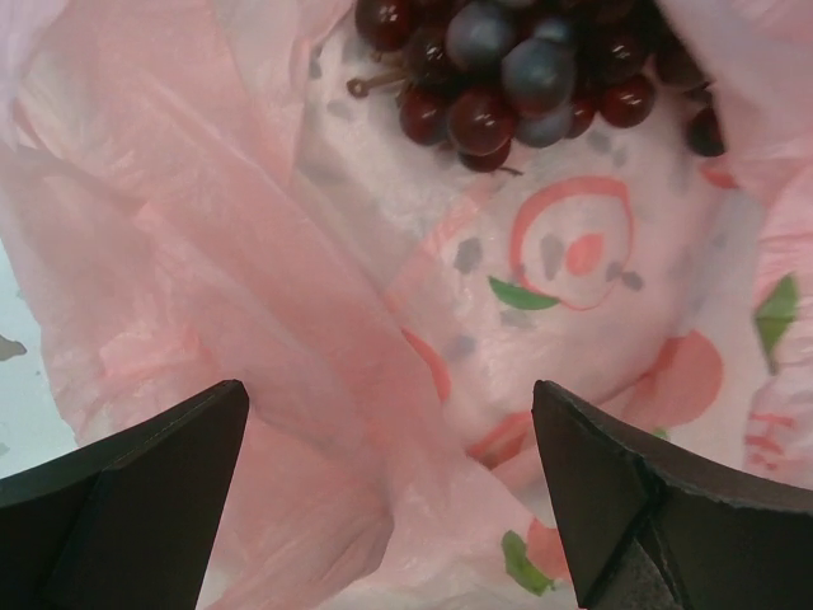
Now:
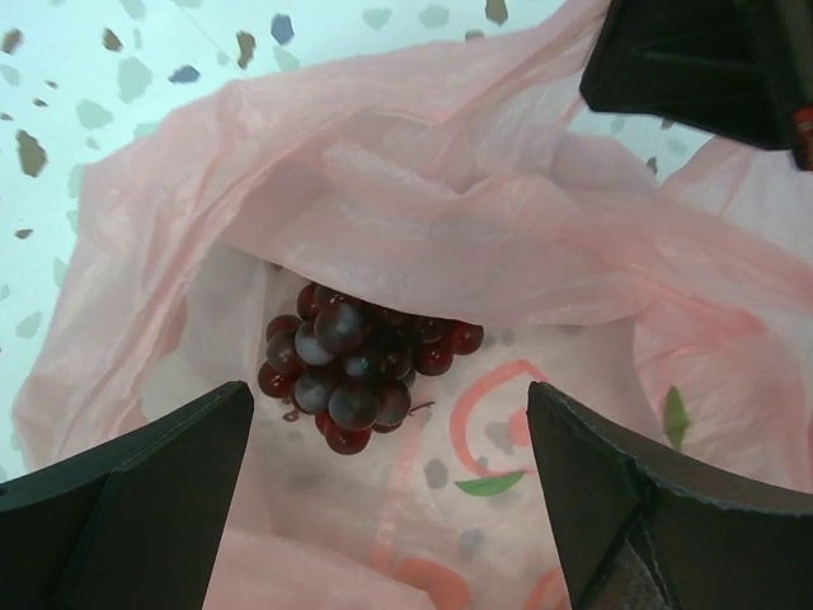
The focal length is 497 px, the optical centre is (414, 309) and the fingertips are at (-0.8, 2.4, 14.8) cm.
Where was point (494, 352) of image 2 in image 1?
[602, 160]
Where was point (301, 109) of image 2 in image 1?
out of view
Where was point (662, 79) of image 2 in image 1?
out of view
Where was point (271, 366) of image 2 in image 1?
out of view
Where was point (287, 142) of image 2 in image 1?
out of view
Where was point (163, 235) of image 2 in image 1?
out of view
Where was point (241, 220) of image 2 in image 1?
out of view
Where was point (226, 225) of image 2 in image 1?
out of view
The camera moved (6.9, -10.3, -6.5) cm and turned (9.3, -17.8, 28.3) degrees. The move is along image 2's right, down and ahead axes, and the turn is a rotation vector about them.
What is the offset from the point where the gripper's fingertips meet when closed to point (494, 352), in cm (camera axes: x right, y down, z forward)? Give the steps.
In image 1: (602, 160)
Lens distortion: small
Corrected for the turn = (602, 160) rotated by (-9.3, 17.8, -28.3) degrees = (694, 109)
Parallax in y = 109 − 352 = -243 px
Pixels from centre = 109 − 309 = -200 px
Depth = (focal length × move down − pixels from centre × move ahead) ÷ parallax = (497 × (-10.3) − (-200) × (-6.5)) ÷ (-243) = (-5119.1 − 1300) ÷ (-243) = -6419.1 ÷ (-243) = 26.4 cm
Right of the camera = (x − centre x) × depth ÷ focal length = (494 − 414) × 26.4 ÷ 497 = 4.2 cm
Down from the camera = (y − centre y) × depth ÷ focal length = (352 − 309) × 26.4 ÷ 497 = 2.3 cm
From the fingertips = (right, down, depth) − fingertips = (4.2, 2.3, 26.4) − (-0.8, 2.4, 14.8) = (5.0, -0.1, 11.6) cm
Would the fingertips close on that exact spot? no
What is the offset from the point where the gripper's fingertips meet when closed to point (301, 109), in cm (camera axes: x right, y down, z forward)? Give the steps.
In image 1: out of view, so can't triangulate
Depth ≈ 16.3 cm
Right of the camera = (x − centre x) × depth ÷ focal length = (301 − 414) × 16.3 ÷ 497 = -3.7 cm
Down from the camera = (y − centre y) × depth ÷ focal length = (109 − 309) × 16.3 ÷ 497 = -6.6 cm
From the fingertips = (right, down, depth) − fingertips = (-3.7, -6.6, 16.3) − (-0.8, 2.4, 14.8) = (-2.9, -9.0, 1.5) cm
Would the fingertips close on that exact spot? no
